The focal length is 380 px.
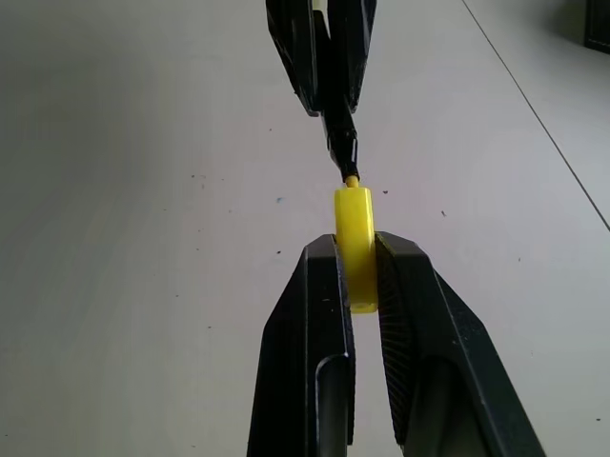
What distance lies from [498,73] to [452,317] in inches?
13.15

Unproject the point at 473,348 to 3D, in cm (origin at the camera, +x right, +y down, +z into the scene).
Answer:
(2.8, 2.0, 6.0)

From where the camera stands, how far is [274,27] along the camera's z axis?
0.119m

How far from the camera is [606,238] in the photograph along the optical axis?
241 millimetres

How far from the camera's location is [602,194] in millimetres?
258

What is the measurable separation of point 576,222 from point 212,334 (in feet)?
0.791

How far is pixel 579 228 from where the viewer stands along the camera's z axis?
24.4cm

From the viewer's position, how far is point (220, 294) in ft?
0.660

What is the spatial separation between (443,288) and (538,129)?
11.25 inches

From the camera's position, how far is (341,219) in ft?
0.318

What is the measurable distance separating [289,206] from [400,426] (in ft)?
0.574

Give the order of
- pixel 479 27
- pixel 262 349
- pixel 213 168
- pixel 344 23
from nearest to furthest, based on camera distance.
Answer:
pixel 262 349 < pixel 344 23 < pixel 213 168 < pixel 479 27

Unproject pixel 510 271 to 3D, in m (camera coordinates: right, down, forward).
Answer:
(0.125, 0.026, 0.221)

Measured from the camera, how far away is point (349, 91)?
11.7cm

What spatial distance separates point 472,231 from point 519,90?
163 mm

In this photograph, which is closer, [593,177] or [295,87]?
[295,87]

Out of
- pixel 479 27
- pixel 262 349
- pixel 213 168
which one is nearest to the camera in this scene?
pixel 262 349

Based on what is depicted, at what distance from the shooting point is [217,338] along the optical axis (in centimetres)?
18.8

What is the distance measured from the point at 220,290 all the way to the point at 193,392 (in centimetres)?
5.2

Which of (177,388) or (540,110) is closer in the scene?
(177,388)

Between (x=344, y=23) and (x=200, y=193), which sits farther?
(x=200, y=193)

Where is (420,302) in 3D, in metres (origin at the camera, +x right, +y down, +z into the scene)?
(0.021, 0.013, 0.066)

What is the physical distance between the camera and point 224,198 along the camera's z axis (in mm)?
234
